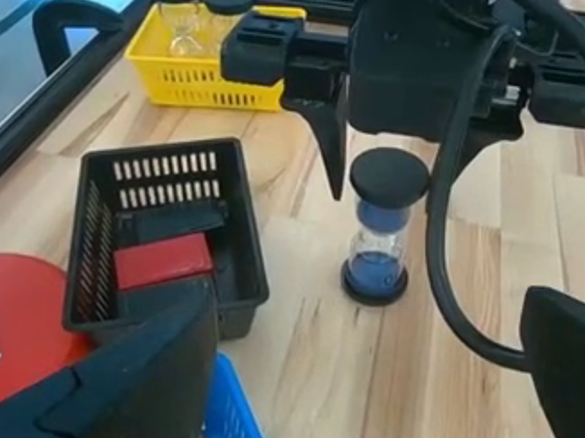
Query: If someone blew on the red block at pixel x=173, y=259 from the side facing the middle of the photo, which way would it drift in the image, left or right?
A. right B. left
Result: B.
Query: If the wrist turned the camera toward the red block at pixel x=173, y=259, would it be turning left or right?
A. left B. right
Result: A.
